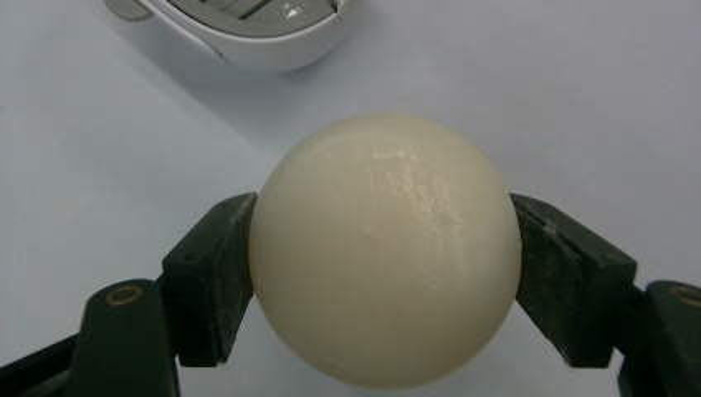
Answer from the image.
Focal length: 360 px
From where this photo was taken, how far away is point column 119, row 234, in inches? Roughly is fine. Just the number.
7

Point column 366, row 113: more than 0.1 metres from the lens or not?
Yep.

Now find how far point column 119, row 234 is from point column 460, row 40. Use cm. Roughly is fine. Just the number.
18

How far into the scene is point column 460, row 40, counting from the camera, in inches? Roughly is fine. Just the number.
7

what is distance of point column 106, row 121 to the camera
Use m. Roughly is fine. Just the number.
0.17

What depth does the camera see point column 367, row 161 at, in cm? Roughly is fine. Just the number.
8

